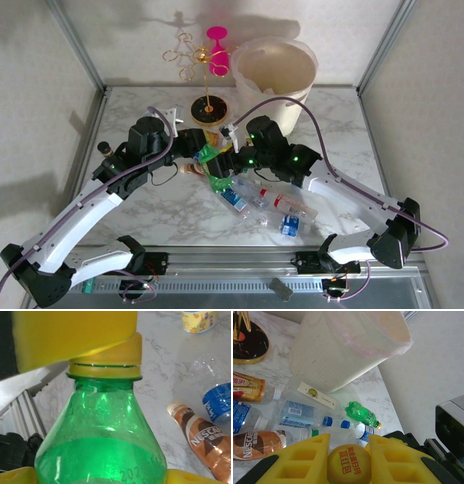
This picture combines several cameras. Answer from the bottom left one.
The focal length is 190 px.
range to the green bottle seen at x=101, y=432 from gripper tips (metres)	0.032
